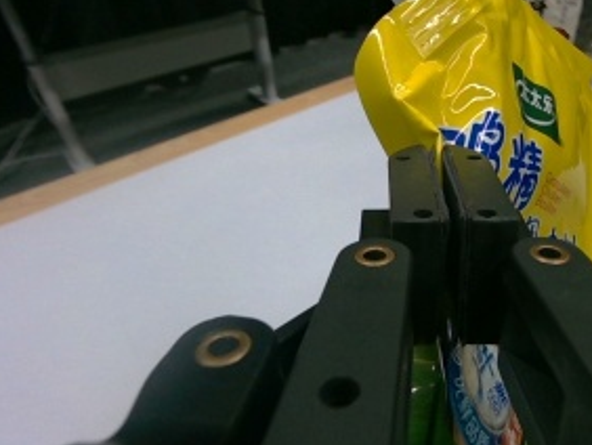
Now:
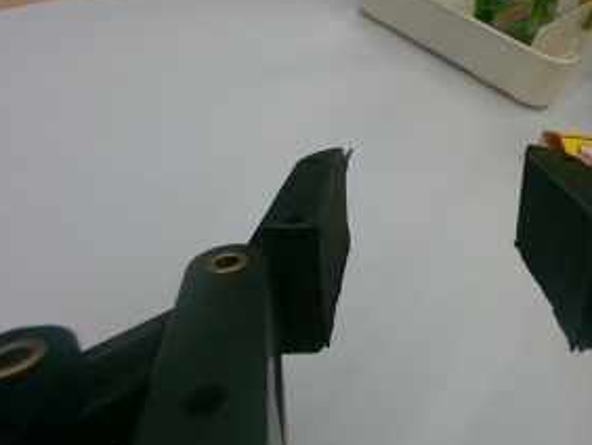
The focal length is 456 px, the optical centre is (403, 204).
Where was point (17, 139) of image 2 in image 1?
[172, 260]
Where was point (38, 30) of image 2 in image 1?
[190, 171]
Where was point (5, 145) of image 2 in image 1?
[164, 265]
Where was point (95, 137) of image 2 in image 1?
[224, 255]
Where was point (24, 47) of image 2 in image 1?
[180, 185]
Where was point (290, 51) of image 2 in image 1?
[375, 171]
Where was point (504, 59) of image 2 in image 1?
hidden
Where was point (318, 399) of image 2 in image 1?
out of view
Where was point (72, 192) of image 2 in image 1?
[207, 301]
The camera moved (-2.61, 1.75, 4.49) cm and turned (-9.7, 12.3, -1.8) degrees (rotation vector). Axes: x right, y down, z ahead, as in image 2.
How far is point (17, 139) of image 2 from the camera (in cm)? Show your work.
Match in image 1: (172, 260)
Lens distortion: small
Without the rotation = (172, 260) rotated by (9.7, -12.3, 1.8) degrees = (33, 175)
Shift in y = 175 - 139 = 36 px
Pixels from centre = 175 - 204 = -29 px
Depth = (focal length * move down - pixels from centre * move ahead) / shift = (456 * 1.75 - (-29) * 4.49) / 36 = (798 - (-130.21)) / 36 = 928.21 / 36 = 25.8 cm
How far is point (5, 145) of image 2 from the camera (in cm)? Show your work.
Match in image 1: (164, 265)
Lens distortion: small
Without the rotation = (164, 265) rotated by (9.7, -12.3, 1.8) degrees = (23, 180)
Shift in y = 180 - 145 = 35 px
Pixels from centre = 180 - 204 = -24 px
Depth = (focal length * move down - pixels from centre * move ahead) / shift = (456 * 1.75 - (-24) * 4.49) / 35 = (798 - (-107.76)) / 35 = 905.76 / 35 = 25.9 cm
